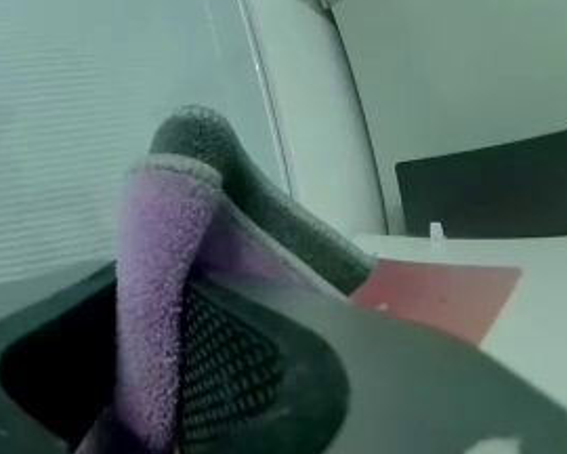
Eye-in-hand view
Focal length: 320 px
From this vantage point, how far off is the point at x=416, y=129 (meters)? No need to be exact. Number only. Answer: 1.33
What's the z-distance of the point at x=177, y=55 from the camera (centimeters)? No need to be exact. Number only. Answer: 95
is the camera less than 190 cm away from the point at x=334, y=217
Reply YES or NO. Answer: YES
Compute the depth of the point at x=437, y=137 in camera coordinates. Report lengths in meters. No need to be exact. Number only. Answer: 1.28
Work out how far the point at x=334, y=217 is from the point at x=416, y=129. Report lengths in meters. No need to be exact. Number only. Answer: 0.49
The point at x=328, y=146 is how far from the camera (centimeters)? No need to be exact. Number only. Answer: 133
